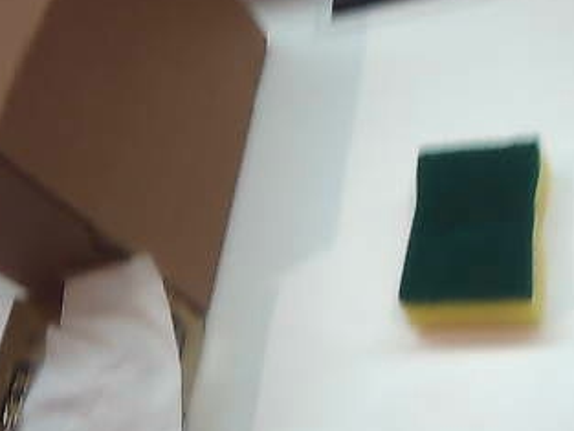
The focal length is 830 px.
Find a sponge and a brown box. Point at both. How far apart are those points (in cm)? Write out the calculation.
Sponge: at (474, 257), depth ≈ 42.8 cm
Brown box: at (65, 114), depth ≈ 40.7 cm
Gap in the image plane ≈ 21.3 cm
Depth gap = 42.8 − 40.7 = 2.1 cm
Straight-line distance = √(gap in the image plane² + depth gap²) = √(21.3² + 2.1²) = 21.4 cm
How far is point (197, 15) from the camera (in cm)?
52.5
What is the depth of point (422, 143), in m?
0.519
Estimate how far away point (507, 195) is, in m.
0.443
